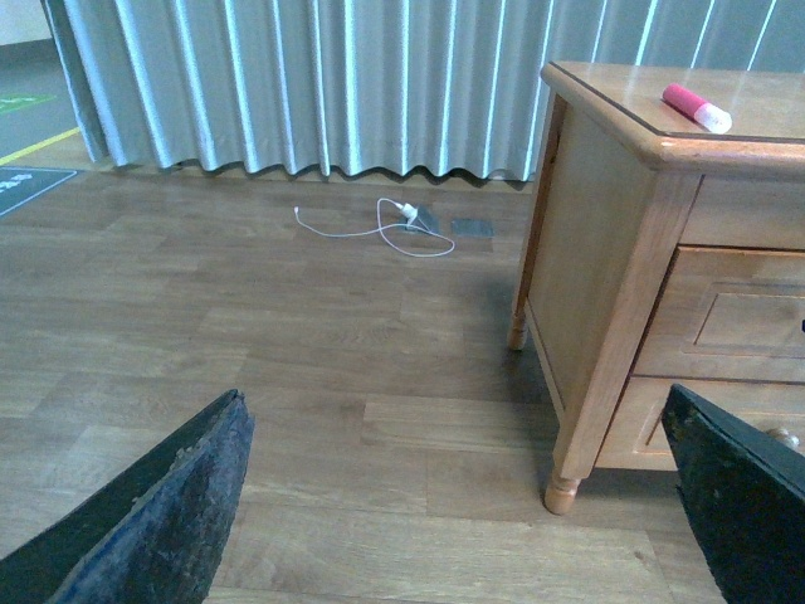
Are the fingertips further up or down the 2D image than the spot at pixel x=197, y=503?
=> up
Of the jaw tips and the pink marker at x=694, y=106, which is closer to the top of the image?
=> the pink marker at x=694, y=106
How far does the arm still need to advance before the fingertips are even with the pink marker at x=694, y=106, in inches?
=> about 14.5 in
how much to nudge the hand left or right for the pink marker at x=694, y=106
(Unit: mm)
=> right: 237 mm
